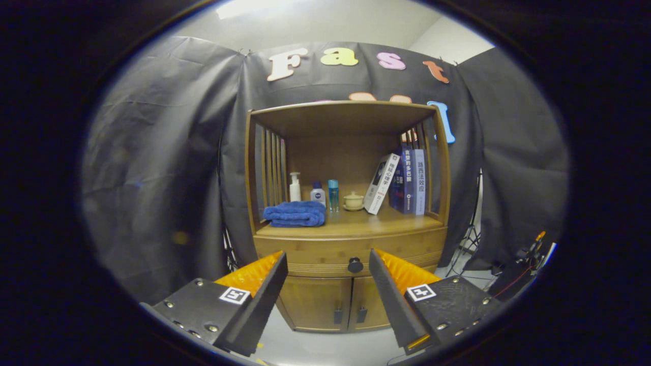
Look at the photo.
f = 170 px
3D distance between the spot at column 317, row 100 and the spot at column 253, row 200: 66 centimetres
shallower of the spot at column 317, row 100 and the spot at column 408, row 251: the spot at column 408, row 251
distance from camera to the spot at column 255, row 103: 74 centimetres
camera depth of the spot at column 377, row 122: 53 centimetres
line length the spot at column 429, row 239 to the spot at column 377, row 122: 47 centimetres
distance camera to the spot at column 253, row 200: 42 centimetres
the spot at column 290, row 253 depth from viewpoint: 40 centimetres
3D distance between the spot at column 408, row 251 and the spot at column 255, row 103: 103 centimetres
